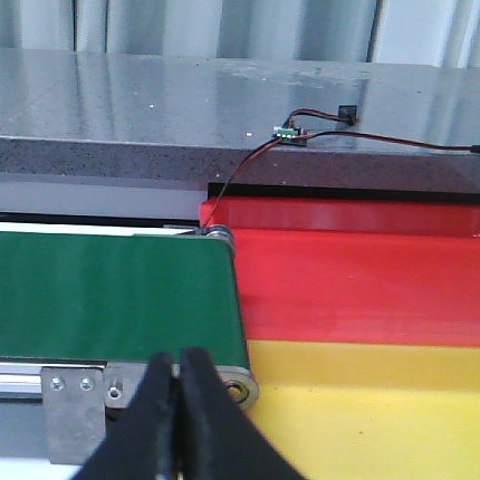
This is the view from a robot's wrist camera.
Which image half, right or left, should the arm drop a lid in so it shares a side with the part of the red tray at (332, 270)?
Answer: Right.
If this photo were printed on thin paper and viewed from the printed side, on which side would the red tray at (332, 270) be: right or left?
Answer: Right.
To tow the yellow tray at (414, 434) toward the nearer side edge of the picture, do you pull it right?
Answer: Yes.
